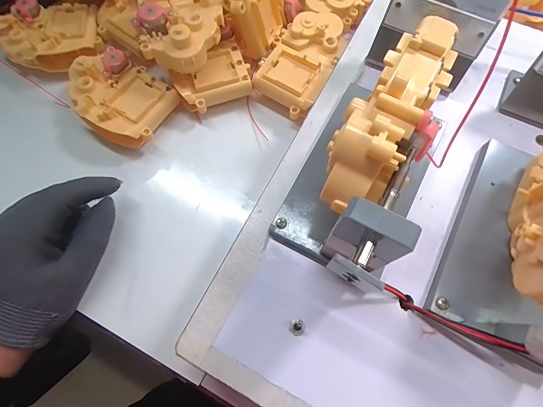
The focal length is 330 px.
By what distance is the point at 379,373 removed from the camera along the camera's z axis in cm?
17.7

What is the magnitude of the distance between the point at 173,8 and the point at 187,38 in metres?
0.034

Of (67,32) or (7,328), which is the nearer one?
(7,328)

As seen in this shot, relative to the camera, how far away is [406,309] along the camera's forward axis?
0.619 feet

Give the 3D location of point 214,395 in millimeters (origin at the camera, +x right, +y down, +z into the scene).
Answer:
(-42, 141, 240)

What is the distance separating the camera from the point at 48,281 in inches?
8.79

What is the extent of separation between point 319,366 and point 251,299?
51 millimetres

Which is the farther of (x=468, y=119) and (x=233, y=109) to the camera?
(x=233, y=109)

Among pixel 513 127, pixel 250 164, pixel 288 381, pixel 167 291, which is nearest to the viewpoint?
pixel 288 381

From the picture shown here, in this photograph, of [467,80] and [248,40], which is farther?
[248,40]

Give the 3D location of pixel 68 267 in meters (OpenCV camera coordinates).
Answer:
(-0.143, 0.045, 0.231)

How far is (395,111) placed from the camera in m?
0.135

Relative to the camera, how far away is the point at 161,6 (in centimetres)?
26.2

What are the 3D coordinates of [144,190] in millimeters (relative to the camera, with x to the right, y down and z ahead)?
(-112, -11, 288)

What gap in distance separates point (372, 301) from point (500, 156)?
12.3 centimetres

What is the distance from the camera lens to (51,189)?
237mm

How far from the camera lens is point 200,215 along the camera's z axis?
0.934 ft

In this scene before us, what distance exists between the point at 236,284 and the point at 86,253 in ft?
0.406

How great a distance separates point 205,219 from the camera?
0.285 metres

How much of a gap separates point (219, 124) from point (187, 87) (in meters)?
0.042

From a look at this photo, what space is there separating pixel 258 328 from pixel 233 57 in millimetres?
232

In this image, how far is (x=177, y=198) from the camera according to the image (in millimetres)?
285

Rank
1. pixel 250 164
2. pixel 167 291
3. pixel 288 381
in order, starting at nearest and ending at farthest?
pixel 288 381, pixel 167 291, pixel 250 164
